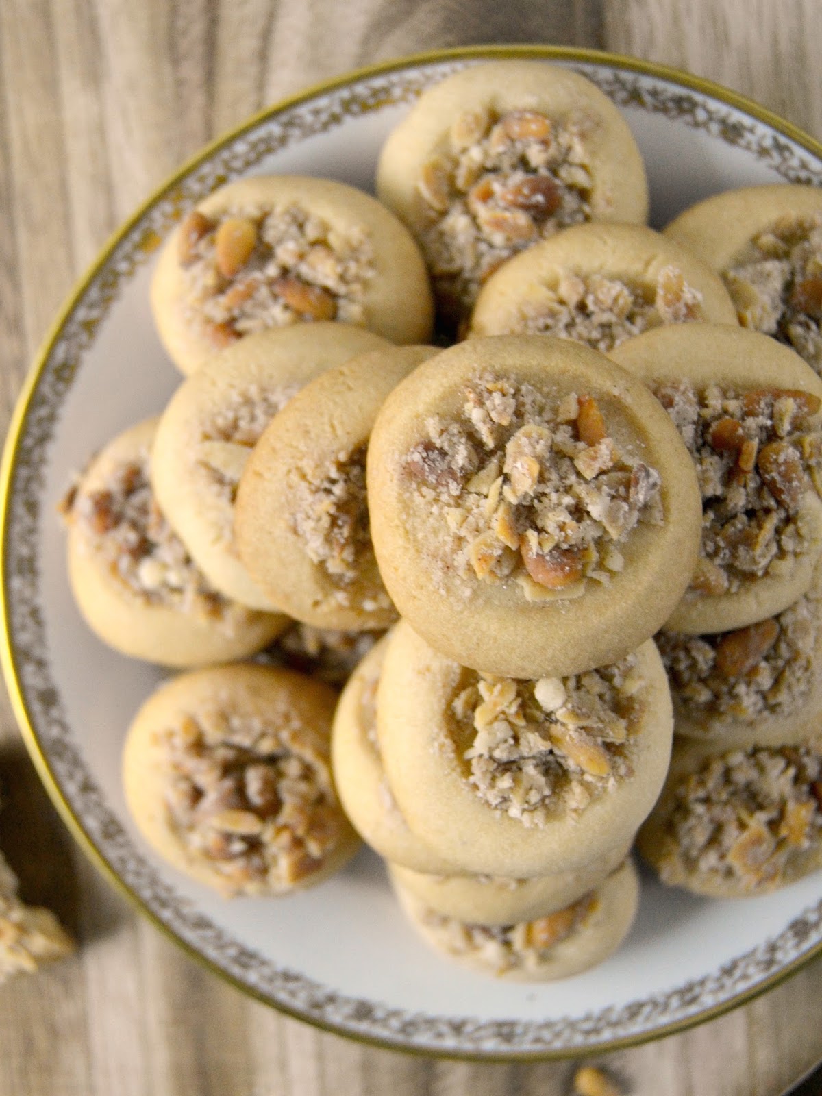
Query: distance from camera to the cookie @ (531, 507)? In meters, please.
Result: 0.25 m.
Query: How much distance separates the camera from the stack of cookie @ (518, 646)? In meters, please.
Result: 0.26 m.
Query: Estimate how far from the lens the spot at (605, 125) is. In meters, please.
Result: 0.31 m.
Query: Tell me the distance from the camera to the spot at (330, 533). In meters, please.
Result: 0.28 m.
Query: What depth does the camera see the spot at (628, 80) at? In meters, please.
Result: 0.33 m.
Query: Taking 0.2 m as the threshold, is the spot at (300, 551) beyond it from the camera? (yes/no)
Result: Yes.
